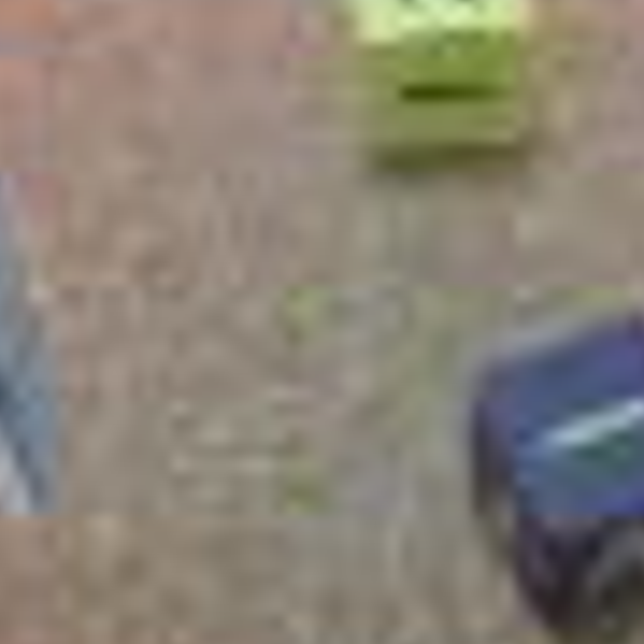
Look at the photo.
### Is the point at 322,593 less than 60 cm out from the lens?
Yes.

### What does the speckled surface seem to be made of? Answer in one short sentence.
It looks like speckled stone or a similar grainy material, though the blur makes it hard to be sure.

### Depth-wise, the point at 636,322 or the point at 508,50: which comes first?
The point at 636,322.

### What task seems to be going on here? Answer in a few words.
Possibly picking up small boxes or blocks

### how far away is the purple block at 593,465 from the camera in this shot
23.8 cm.

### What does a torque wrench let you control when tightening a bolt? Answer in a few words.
How much turning force is applied

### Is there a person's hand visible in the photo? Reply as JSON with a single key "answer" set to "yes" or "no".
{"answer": "no"}

